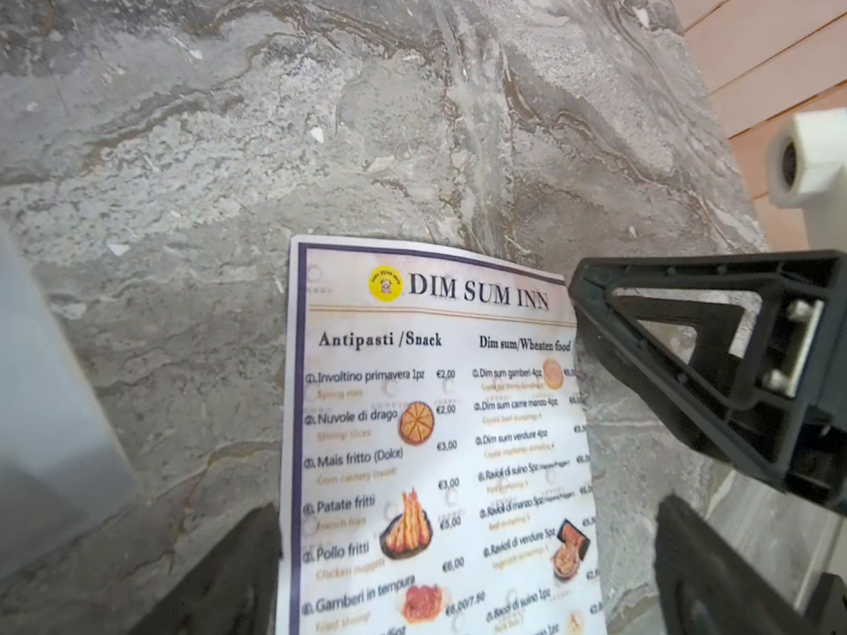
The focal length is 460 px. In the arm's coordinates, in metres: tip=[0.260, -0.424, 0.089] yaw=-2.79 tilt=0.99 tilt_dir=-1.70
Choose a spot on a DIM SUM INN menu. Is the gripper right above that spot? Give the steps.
DIM SUM INN menu: at (439, 533)
Spot straight below the gripper: (339, 493)
Gap right in the picture ≈ 0.038 m
Gap up in the picture ≈ -0.014 m
Picture right, in the arm's axes = (cos(yaw), sin(yaw)) = (cos(-2.79), sin(-2.79)) = (-0.939, -0.344)
Picture up, in the arm's axes = (-sin(yaw), cos(yaw)) = (0.344, -0.939)
Move = gap right × picture right + gap up × picture up = 0.038 × (-0.939, -0.344) + (-0.014) × (0.344, -0.939) = (-0.040, 0.000) m
Target = tip + move = (0.260, -0.424) + (-0.040, 0.000) = (0.220, -0.424) m
Length of the move = √((-0.040)² + 0.000²) = 0.040 m
Lined up (within 0.02 m)? 0.040 ≥ 0.02, so no
